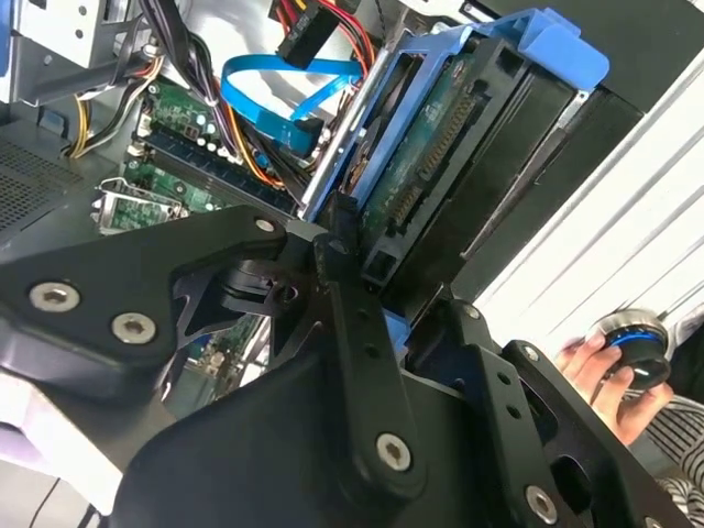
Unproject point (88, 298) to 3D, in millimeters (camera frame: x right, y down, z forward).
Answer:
(-42, 6, 70)

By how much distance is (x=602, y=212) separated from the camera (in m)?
0.380

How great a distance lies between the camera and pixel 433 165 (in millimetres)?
115

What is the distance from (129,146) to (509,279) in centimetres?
36.3

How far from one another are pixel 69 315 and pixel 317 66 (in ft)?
0.659

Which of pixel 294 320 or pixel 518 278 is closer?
pixel 294 320

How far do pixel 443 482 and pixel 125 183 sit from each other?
1.232 ft

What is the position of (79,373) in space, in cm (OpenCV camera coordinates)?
(-4.0, 1.7, 6.4)

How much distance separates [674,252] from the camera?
0.392m

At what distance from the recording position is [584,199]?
37.5 centimetres

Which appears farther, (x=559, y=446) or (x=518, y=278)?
(x=518, y=278)

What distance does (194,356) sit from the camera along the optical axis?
0.457 m

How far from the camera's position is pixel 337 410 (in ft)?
0.237

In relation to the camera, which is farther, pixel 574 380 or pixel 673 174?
pixel 574 380

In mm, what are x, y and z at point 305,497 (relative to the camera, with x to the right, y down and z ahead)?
(-6, 34, 62)

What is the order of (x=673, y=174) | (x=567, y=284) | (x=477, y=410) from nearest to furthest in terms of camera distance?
(x=477, y=410) → (x=673, y=174) → (x=567, y=284)

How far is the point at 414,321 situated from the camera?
0.431ft

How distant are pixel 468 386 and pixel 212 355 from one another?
1.358 feet

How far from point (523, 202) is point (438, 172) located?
0.101 meters

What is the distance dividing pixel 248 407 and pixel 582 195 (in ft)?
1.250

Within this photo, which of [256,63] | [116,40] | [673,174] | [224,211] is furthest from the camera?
[673,174]

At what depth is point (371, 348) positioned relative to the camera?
0.085 metres

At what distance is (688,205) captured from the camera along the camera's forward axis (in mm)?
367
